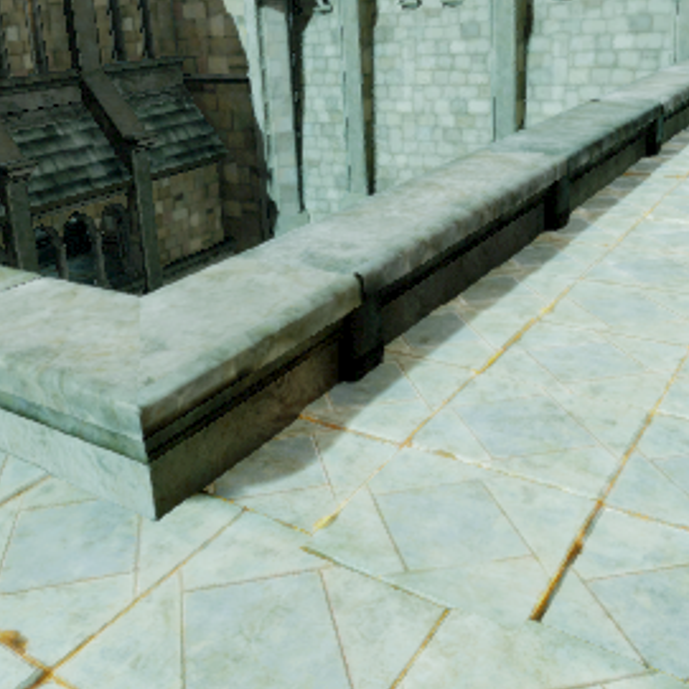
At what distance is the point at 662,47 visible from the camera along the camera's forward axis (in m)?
14.0

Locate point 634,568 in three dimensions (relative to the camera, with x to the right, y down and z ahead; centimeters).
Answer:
(98, 74, 302)

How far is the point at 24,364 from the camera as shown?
10.9 feet

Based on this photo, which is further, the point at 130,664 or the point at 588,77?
the point at 588,77

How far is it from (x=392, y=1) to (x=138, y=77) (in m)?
6.39

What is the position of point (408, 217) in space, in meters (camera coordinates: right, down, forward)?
(0.39, -0.82, 5.07)

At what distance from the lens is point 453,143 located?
654 inches

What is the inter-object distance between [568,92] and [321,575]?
13936 millimetres

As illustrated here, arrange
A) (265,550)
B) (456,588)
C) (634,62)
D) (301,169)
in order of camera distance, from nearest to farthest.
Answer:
(456,588)
(265,550)
(634,62)
(301,169)

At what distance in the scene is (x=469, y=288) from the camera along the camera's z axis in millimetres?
5568

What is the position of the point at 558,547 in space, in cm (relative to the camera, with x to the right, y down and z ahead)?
(74, 69, 309)

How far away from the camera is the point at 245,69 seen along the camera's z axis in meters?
18.7

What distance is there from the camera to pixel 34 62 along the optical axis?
1604 cm

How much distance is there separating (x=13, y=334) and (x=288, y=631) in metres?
1.82

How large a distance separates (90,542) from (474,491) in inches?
59.6

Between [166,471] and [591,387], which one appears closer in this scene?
[166,471]

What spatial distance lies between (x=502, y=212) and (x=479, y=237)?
0.27 m

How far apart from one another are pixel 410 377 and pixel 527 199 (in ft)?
7.90

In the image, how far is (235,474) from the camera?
364 centimetres

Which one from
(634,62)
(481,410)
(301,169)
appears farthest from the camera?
(301,169)

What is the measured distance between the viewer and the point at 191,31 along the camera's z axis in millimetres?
19146

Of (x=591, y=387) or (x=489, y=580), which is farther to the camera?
(x=591, y=387)

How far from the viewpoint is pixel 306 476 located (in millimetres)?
3602
